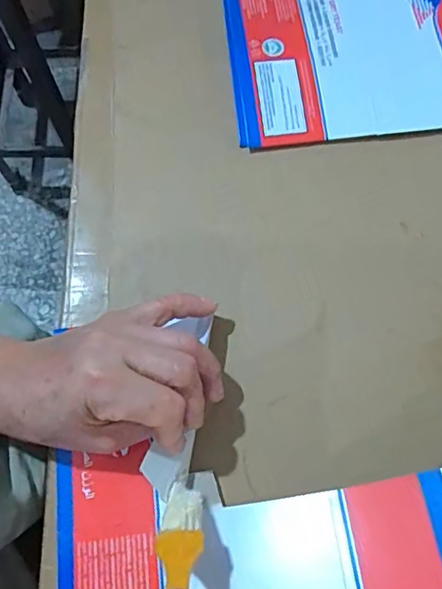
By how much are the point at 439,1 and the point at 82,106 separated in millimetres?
281

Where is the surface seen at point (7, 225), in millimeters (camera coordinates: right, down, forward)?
(-451, -146, 1125)

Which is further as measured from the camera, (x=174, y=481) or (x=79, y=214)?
(x=79, y=214)

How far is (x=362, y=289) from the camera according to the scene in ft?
1.089

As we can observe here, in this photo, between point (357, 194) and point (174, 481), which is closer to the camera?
point (174, 481)

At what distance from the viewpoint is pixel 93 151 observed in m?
0.363

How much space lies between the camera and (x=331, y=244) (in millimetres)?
344

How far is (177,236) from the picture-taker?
0.346m

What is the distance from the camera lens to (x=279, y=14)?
392mm

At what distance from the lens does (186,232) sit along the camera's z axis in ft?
1.141

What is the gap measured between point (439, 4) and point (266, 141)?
0.600ft

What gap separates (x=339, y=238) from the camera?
0.346m

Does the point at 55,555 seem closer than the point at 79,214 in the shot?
Yes

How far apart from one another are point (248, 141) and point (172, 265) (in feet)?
0.334

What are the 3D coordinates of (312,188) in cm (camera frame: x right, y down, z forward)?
(6.2, -7.2, 35.5)

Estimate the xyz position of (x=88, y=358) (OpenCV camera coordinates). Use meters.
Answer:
(-0.060, 0.029, 0.241)

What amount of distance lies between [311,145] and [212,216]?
8.5cm

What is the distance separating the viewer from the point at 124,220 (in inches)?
13.79

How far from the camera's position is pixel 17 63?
1108mm

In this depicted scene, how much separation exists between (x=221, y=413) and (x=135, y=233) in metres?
0.131

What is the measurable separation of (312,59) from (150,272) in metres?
0.193
